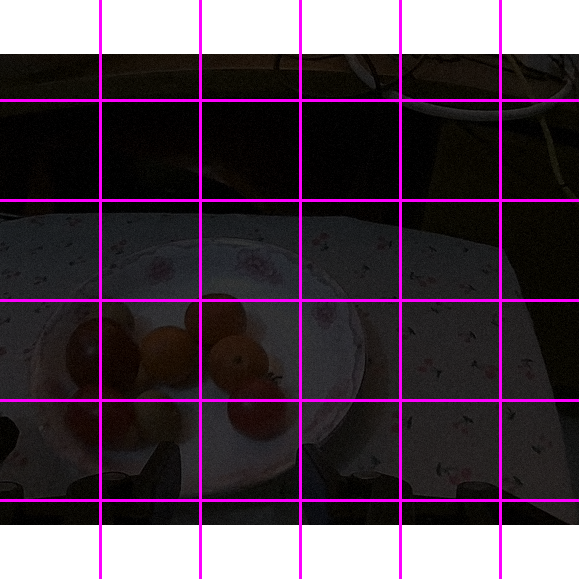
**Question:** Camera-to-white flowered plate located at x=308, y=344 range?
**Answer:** 28.1 cm.

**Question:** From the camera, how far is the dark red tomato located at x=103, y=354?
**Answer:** 23.6 cm.

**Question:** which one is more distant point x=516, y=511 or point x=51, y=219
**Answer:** Point x=51, y=219.

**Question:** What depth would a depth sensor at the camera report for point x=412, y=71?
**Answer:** 32.5 cm.

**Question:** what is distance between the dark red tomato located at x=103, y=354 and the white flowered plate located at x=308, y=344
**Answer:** 11.2 cm.

